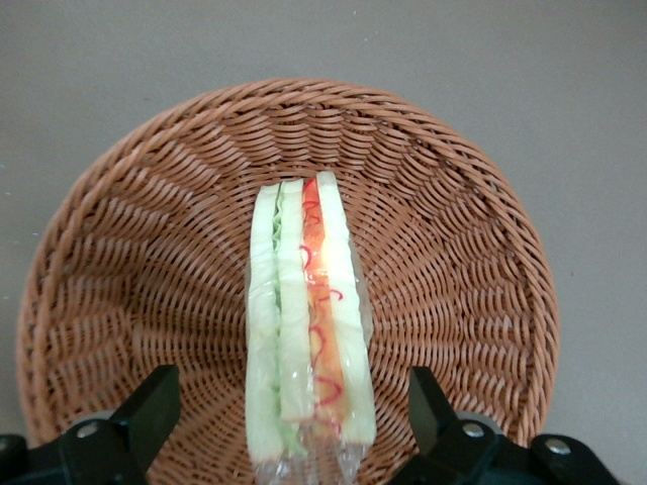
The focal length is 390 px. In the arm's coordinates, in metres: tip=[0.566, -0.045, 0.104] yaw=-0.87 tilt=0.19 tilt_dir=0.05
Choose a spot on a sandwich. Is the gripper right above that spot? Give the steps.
Sandwich: at (308, 322)
Where the gripper would land: (297, 373)
Offset right in the image ~ 0.005 m
Offset up in the image ~ 0.020 m
Image right, in the arm's axes = (cos(yaw), sin(yaw)) = (cos(-0.87), sin(-0.87)) = (0.645, -0.764)
Image up, in the arm's axes = (-sin(yaw), cos(yaw)) = (0.764, 0.645)
Move = offset right * image right + offset up * image up = 0.005 * (0.645, -0.764) + 0.020 * (0.764, 0.645) = (0.019, 0.009) m
New position = tip + move = (0.566, -0.045) + (0.019, 0.009) = (0.585, -0.036) m
Distance to move = sqrt(0.019**2 + 0.009**2) = 0.021 m
Lined up (within 0.02 m)? 0.021 >= 0.02, so no
